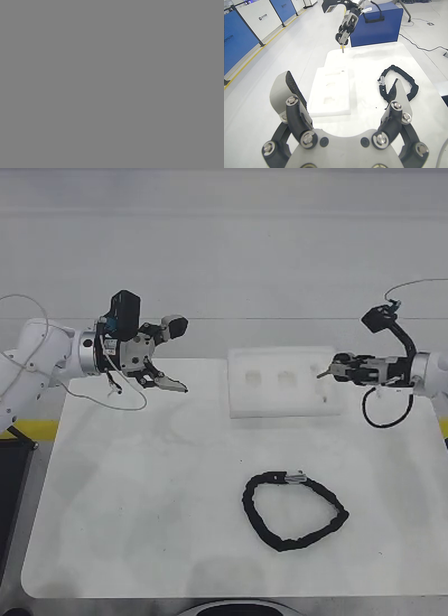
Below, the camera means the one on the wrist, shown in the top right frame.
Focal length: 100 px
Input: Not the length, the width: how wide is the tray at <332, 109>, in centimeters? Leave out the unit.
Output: 19.7
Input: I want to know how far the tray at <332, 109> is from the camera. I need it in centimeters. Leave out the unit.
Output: 41.6
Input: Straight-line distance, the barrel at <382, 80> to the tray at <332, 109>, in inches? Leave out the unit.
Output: 11.1
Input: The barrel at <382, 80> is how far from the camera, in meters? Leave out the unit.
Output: 0.476
